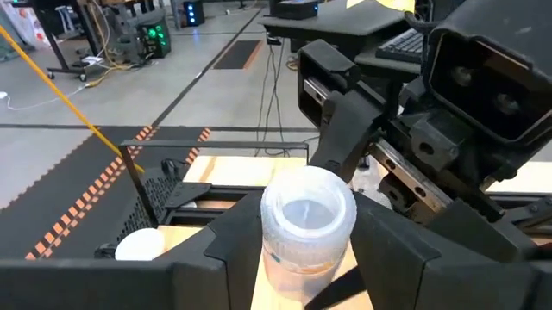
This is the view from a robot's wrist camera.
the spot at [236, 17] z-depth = 554 cm.
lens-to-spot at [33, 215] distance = 162 cm.
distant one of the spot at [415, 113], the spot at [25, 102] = The spot at [25, 102].
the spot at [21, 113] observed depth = 282 cm.
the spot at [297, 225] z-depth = 9 cm.
